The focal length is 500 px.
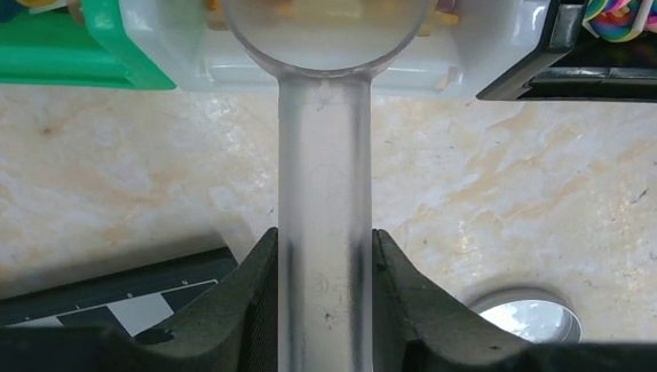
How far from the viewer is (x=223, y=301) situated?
0.092m

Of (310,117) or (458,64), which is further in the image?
(458,64)

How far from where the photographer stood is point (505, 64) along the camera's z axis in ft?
0.522

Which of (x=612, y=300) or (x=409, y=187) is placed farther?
(x=612, y=300)

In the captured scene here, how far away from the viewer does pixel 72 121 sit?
0.246 meters

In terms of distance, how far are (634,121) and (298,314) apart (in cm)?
21.1

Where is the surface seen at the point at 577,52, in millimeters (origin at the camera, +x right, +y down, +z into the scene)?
(95, -51, 187)

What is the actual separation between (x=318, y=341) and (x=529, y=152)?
0.179 metres

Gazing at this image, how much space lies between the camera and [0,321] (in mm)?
302

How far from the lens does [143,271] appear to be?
28.6 centimetres

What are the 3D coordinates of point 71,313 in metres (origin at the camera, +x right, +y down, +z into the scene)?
(-0.155, 0.076, 0.297)

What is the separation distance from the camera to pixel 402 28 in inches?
4.03

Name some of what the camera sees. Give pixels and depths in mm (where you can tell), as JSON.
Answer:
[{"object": "black bin", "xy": [568, 70]}, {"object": "green bin", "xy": [99, 29], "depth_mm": 141}, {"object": "clear bin", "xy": [506, 17]}, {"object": "clear scoop", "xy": [324, 8]}]

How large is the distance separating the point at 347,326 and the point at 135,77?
119 mm

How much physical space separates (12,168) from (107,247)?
0.221 ft

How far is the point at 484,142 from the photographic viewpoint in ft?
0.829

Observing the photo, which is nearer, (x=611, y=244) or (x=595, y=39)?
(x=595, y=39)

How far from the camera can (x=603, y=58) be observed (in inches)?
7.30
